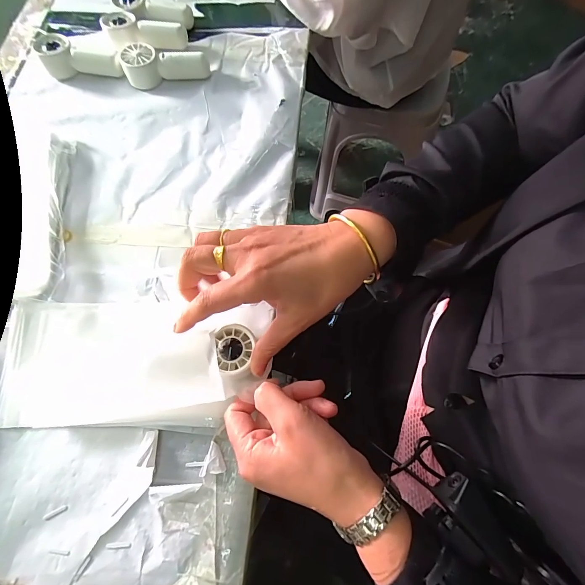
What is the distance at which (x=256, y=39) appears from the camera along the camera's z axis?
1.629 feet

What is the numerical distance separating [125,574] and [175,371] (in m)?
0.16

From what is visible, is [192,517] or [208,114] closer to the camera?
[192,517]

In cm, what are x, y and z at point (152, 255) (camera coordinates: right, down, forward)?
(-15.4, -4.1, 37.2)

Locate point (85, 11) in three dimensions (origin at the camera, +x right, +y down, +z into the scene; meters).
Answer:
(-0.323, -0.439, 0.527)

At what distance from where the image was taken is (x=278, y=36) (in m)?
0.50

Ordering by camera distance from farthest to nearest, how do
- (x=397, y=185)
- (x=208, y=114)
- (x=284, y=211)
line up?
1. (x=208, y=114)
2. (x=284, y=211)
3. (x=397, y=185)

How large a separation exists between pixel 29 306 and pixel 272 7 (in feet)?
1.83

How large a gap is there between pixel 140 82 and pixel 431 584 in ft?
1.96

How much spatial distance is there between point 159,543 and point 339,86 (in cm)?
83.0

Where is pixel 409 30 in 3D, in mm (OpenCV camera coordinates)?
(193, -432, 554)

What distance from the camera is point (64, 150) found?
0.41m

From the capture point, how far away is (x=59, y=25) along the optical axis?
507mm

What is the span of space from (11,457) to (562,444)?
412 mm

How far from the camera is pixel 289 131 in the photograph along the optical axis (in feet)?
1.41

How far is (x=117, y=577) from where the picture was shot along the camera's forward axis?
0.886ft

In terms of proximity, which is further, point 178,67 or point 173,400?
point 178,67

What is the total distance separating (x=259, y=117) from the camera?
17.21 inches

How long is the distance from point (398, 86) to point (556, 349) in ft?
2.19

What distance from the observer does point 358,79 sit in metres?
0.68

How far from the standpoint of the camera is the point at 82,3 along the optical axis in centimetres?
53.3

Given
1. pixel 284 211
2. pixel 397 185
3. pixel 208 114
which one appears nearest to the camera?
pixel 397 185

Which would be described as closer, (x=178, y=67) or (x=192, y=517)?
(x=192, y=517)
